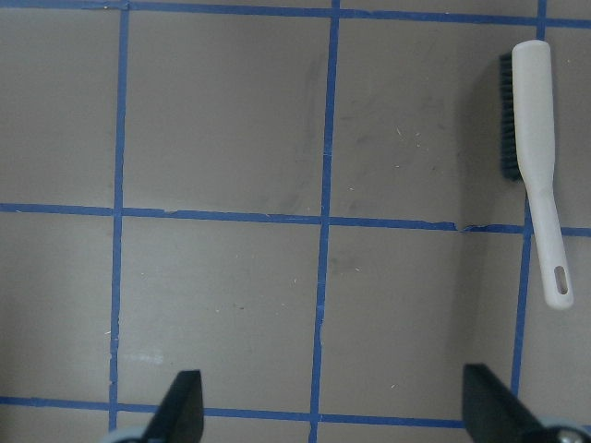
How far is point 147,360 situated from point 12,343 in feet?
0.55

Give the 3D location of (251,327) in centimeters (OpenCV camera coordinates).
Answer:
(-5.4, 12.4, 51.1)

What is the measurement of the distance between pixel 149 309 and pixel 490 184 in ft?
1.40

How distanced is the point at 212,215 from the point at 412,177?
0.24 meters

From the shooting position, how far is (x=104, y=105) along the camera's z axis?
496 mm

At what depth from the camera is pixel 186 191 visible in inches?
19.76

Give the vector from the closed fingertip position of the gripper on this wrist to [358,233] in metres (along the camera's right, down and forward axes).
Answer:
(0.060, -0.045, 0.342)

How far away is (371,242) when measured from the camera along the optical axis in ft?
1.65

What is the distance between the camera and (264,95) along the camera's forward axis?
0.49m

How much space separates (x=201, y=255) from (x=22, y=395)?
28.3 cm

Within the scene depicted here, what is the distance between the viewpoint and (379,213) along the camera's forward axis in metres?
0.50

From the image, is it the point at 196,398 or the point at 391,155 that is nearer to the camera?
the point at 196,398

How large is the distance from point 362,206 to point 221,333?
226 millimetres

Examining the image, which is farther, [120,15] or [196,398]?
[120,15]

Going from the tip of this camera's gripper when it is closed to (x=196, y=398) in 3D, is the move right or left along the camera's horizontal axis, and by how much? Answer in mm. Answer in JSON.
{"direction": "left", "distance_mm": 44}

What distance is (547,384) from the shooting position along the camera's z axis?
510 millimetres

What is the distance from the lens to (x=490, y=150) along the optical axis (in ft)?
1.62

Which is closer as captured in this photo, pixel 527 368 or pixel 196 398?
pixel 196 398

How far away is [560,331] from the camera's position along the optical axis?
0.51 m

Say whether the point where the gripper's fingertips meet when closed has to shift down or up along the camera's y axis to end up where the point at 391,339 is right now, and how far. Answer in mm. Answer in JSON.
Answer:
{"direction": "down", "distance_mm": 80}

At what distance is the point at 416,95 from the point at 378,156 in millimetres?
81

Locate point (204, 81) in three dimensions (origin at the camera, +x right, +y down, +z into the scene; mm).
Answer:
(-106, -163, 493)

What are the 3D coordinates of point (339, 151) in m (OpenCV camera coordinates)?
(0.049, -0.083, 0.497)

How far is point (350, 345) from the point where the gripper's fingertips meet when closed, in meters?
0.36

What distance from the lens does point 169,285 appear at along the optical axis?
0.51 m
